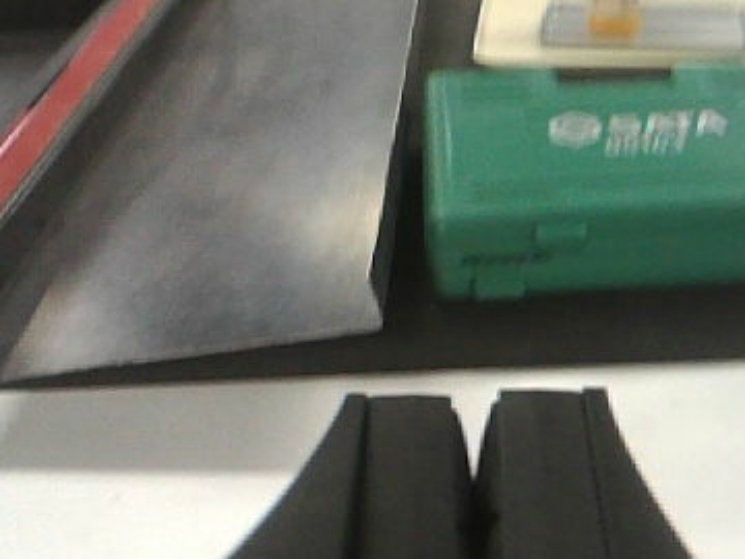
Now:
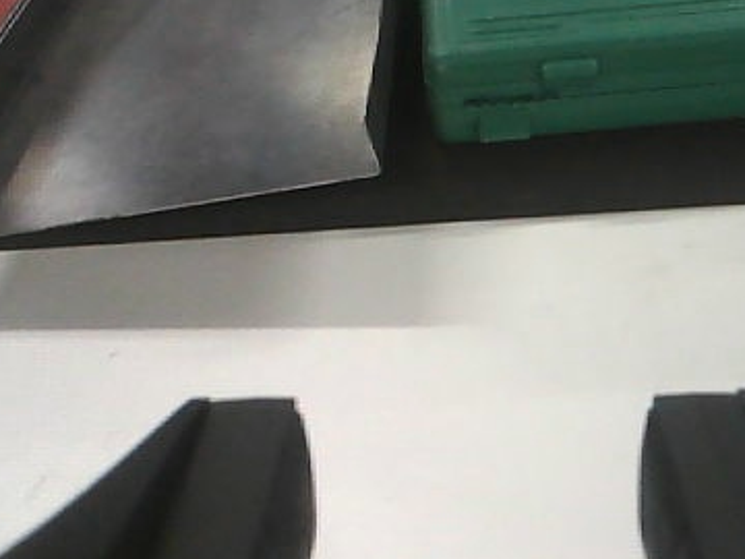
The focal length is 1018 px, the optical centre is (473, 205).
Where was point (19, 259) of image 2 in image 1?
[29, 401]
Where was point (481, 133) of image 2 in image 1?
[477, 290]
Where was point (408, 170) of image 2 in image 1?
[408, 323]
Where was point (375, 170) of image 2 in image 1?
[377, 323]
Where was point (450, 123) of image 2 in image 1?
[448, 279]
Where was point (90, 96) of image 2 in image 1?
[108, 245]
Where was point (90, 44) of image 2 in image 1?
[110, 196]
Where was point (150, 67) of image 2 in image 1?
[167, 219]
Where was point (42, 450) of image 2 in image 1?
out of view
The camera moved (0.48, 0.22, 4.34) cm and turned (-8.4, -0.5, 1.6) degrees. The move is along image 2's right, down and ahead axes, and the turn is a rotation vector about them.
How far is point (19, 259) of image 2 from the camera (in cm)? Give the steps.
Same point in image 1: (29, 401)
Lens distortion: small
With the camera's turn undone = (29, 401) rotated by (8.4, 0.5, -1.6) degrees = (51, 261)
Shift in x = 51 - 19 = 32 px
Pixels from centre = 51 - 473 = -422 px
Depth = (focal length * move right - pixels from centre * move ahead) / shift = (1018 * 0.48 - (-422) * 4.34) / 32 = (488.64 - (-1831.48)) / 32 = 2320.12 / 32 = 72.5 cm
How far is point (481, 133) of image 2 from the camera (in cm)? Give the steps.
Same point in image 1: (477, 290)
Lens distortion: small
With the camera's turn undone = (477, 290) rotated by (8.4, 0.5, -1.6) degrees = (486, 140)
Shift in y = 140 - 133 = 7 px, too small to triangulate
Depth ≈ 70.2 cm
